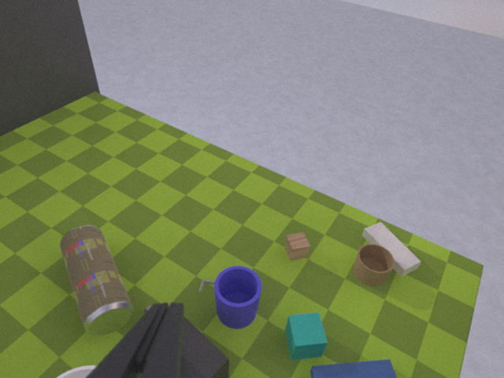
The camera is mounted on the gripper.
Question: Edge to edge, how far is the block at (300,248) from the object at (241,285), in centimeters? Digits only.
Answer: 7.9

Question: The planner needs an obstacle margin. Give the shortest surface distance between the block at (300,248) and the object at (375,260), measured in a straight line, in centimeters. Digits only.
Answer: 6.2

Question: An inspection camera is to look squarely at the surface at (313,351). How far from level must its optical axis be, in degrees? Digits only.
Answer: 0

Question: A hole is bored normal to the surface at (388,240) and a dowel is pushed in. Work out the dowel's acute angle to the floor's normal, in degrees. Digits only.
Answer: 0

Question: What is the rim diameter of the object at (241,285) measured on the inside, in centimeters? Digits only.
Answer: 4.5

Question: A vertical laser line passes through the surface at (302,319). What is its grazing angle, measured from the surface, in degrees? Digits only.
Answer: 90

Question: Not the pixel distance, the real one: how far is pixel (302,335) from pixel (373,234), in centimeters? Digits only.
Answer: 20.5

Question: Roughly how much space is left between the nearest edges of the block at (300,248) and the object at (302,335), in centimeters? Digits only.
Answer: 9.8

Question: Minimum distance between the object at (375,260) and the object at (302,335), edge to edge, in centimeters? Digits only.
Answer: 9.6

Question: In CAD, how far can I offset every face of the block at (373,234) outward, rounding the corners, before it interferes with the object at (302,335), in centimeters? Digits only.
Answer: 14.9

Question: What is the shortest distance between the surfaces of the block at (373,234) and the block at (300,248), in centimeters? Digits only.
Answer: 9.5

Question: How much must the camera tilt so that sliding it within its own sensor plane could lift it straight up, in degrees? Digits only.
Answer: 43

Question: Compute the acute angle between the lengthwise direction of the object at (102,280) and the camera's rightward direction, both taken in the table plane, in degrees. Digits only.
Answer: 59

